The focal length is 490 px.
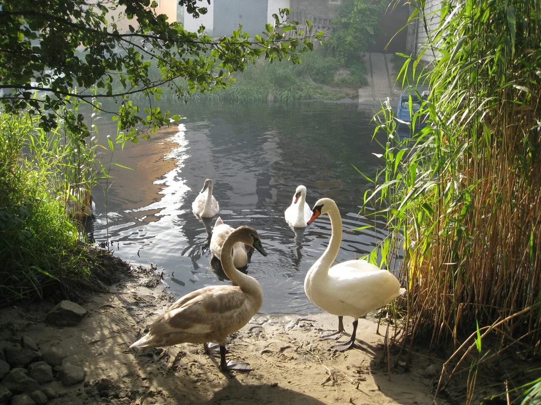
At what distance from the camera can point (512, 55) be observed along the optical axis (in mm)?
3230

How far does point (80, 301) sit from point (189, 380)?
1.53 m

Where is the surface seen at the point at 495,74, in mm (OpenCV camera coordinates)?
(1560, -890, 3363)

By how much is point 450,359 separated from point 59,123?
522 centimetres

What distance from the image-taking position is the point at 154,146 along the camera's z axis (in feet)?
44.4

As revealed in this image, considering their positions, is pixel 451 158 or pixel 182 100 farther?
pixel 182 100

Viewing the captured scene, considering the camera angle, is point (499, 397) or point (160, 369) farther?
point (160, 369)

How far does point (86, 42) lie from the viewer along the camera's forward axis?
10.7 ft

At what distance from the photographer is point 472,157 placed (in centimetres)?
364

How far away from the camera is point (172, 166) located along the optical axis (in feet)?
38.2

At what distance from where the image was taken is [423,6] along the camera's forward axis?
360cm

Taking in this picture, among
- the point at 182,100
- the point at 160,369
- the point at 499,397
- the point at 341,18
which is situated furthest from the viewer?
the point at 341,18

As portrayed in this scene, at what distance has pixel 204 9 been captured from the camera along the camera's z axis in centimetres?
336

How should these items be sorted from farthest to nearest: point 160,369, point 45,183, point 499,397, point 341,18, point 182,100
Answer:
point 341,18 → point 182,100 → point 45,183 → point 160,369 → point 499,397

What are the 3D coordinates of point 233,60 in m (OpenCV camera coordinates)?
(-0.28, -1.07, 3.64)

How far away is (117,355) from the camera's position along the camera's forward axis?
12.8 feet

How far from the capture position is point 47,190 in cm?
575

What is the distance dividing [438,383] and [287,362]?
127cm

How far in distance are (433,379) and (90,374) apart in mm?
2553

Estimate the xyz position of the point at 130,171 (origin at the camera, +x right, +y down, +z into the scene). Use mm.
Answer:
(-3199, -713, 11094)

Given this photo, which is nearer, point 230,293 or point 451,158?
point 451,158

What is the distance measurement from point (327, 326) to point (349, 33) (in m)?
21.6

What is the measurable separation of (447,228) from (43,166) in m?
4.28
